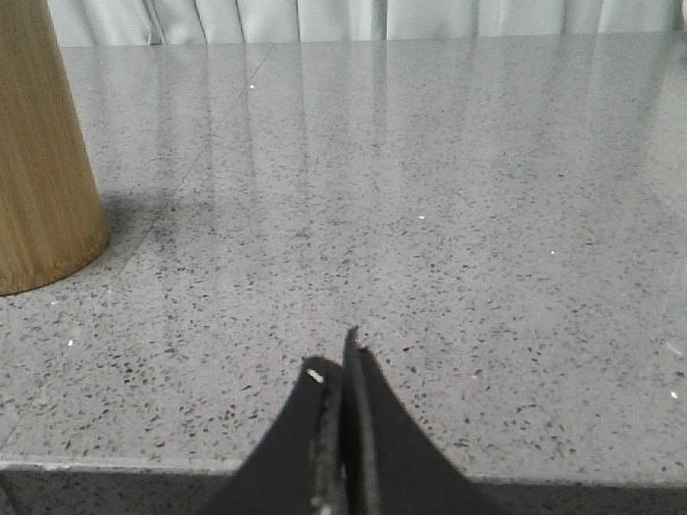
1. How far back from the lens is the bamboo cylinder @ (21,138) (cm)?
23.5 centimeters
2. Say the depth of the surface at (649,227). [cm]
30.2 centimeters
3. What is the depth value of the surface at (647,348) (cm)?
22.4 centimeters
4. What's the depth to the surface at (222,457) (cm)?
18.5 centimeters
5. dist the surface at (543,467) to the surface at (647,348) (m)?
0.076 meters
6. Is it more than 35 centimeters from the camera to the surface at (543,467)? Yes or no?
no
